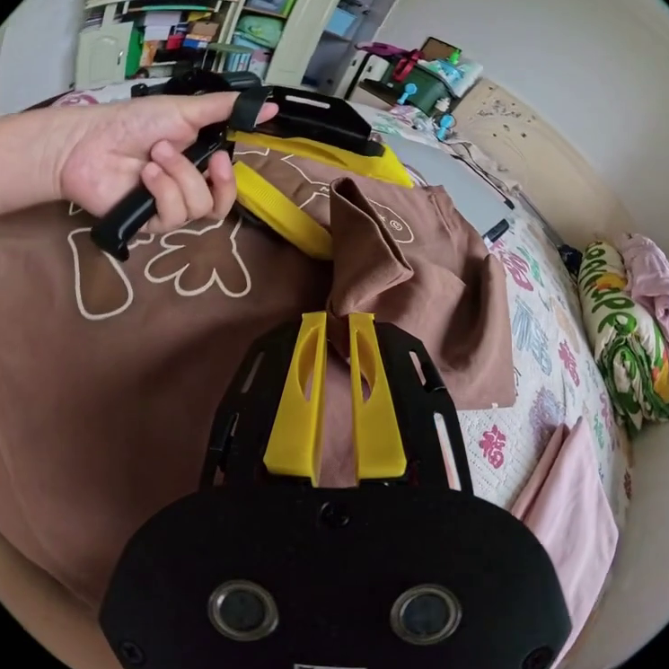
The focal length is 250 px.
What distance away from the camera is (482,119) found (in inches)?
63.55

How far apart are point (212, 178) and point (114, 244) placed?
78 millimetres

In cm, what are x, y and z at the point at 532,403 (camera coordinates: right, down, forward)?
(31.8, 11.6, 32.7)

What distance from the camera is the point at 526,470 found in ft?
0.840

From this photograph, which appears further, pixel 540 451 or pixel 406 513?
pixel 540 451

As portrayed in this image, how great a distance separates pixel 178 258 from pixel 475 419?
338 mm

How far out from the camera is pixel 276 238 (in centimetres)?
20.1

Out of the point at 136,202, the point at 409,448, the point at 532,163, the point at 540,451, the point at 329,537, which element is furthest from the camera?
the point at 532,163

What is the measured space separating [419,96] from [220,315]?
274.3 centimetres

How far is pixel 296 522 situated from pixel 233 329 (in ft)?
0.462

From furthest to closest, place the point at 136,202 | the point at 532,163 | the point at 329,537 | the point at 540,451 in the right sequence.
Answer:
the point at 532,163 > the point at 540,451 > the point at 136,202 > the point at 329,537

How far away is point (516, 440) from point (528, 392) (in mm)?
104

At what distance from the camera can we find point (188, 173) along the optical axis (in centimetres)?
12.2

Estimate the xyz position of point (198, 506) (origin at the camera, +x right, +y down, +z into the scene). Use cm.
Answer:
(-3.1, 4.0, 4.6)

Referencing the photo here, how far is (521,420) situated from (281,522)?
387 mm

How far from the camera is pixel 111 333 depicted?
0.421ft

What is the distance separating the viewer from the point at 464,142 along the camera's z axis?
155.3cm

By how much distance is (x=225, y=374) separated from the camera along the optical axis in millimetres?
151

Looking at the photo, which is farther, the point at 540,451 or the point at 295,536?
the point at 540,451

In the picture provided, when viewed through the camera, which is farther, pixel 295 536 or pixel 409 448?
pixel 409 448

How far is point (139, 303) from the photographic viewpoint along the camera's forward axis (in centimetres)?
14.5

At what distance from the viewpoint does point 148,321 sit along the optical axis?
0.470 ft

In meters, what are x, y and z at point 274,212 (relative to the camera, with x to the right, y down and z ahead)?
(-0.046, -0.092, 0.175)
